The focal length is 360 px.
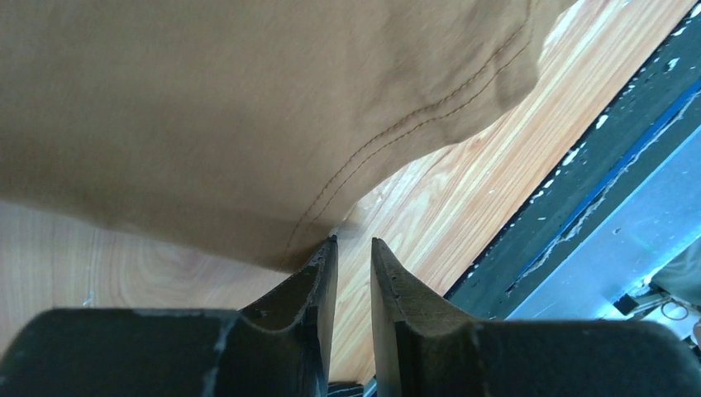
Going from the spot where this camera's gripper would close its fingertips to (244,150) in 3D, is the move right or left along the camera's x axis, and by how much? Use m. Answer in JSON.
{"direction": "left", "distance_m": 0.030}

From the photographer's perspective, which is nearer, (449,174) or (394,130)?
(394,130)

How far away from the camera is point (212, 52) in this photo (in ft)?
0.263

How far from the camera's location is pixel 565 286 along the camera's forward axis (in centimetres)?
37.3

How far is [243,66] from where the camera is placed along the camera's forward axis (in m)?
0.085

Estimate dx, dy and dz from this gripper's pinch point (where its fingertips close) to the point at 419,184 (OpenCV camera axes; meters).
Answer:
(0.028, -0.025, 0.002)

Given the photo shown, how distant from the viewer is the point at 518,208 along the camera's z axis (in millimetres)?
214

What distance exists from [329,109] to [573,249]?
279mm

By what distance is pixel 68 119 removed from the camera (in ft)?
0.253

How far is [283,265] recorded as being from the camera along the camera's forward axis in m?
0.141

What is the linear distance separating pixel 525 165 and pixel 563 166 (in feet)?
0.127

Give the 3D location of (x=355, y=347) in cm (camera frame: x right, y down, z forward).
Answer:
(-0.1, 9.7, 23.6)

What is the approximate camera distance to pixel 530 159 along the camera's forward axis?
0.588 feet

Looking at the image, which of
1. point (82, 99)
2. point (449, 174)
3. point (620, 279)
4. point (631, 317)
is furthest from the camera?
point (631, 317)

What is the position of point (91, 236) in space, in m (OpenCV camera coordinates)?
(-0.075, 0.010, 0.100)

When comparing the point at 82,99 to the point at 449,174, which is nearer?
the point at 82,99

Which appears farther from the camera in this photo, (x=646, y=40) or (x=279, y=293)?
(x=646, y=40)

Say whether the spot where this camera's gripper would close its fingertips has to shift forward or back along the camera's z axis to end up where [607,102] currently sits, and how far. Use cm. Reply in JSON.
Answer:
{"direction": "forward", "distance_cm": 2.8}

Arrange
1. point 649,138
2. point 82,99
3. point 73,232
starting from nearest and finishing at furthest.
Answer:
1. point 82,99
2. point 73,232
3. point 649,138

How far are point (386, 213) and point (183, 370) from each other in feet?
0.419

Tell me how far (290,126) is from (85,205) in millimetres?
57

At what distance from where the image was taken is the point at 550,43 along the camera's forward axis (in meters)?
0.132

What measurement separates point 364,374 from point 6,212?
0.250 m

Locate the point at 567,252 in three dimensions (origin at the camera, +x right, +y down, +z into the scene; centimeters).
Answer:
(17.4, 4.2, 29.3)

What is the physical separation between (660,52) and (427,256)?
0.495ft

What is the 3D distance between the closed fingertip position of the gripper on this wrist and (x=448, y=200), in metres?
0.053

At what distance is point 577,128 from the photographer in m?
0.180
